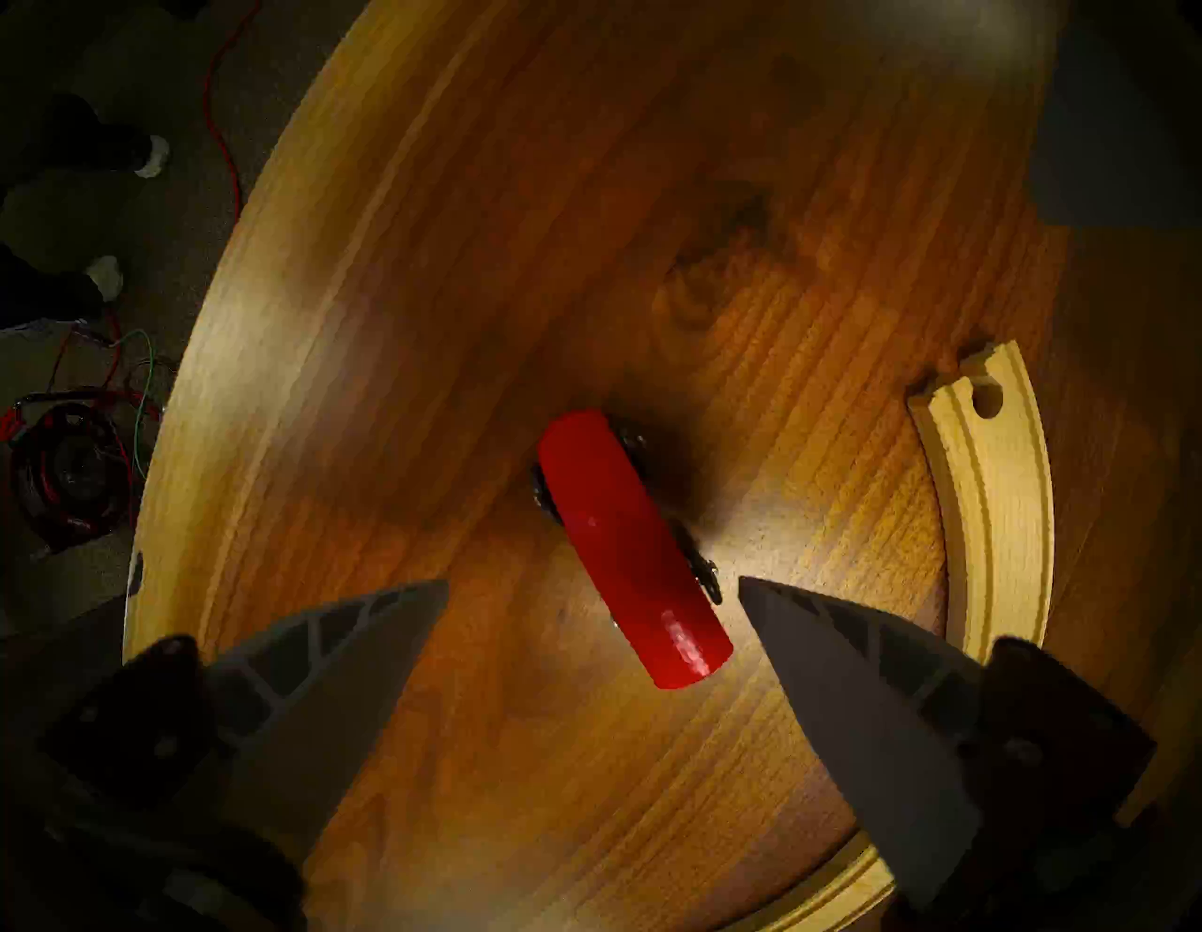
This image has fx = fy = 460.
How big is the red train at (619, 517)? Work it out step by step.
Physical span ≈ 7.5 cm
Endpoints: (556, 419), (717, 668)
Apparent span = √((717 − 556)² + (668 − 419)²) = 297 px
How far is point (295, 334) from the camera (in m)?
0.13
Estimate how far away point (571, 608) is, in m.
0.14
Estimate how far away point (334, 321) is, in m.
0.13
